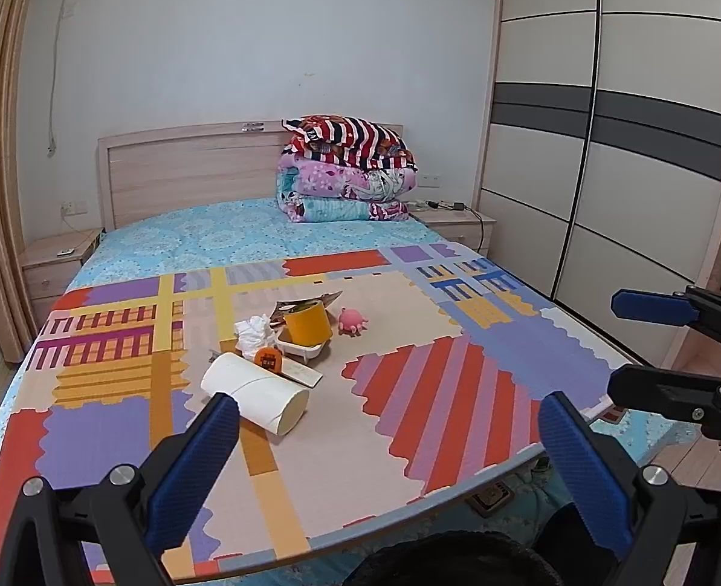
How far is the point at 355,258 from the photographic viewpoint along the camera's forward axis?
66.1 centimetres

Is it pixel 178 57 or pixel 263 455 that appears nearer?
pixel 263 455

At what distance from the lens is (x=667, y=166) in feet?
3.96

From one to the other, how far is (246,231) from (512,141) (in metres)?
1.74

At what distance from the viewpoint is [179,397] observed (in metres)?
0.34

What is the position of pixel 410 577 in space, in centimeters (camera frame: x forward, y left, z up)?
(33.3, -5.0, -32.8)

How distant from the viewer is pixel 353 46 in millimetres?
1819

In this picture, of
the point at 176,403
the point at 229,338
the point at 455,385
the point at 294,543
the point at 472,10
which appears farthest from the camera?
the point at 472,10

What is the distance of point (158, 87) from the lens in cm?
154.6

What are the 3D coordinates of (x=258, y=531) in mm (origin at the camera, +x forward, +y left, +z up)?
(228, 80, -177)

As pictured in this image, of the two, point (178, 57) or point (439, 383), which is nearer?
point (439, 383)

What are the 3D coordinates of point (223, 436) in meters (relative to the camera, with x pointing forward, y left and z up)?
(0.099, 0.041, -0.042)

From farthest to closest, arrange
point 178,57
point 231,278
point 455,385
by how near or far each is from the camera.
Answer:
point 178,57 > point 231,278 > point 455,385

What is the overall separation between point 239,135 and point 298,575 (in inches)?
77.84

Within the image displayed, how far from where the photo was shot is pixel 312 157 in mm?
1626

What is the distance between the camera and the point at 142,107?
1.56m

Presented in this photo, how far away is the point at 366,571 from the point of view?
293 millimetres

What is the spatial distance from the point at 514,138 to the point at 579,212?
695 mm

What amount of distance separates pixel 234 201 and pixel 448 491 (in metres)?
2.02

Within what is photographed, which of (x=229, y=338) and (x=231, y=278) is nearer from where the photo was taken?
(x=229, y=338)

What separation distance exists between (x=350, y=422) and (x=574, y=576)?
0.38 m

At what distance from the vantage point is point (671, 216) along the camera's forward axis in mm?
1231

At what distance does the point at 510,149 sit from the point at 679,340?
1575 mm
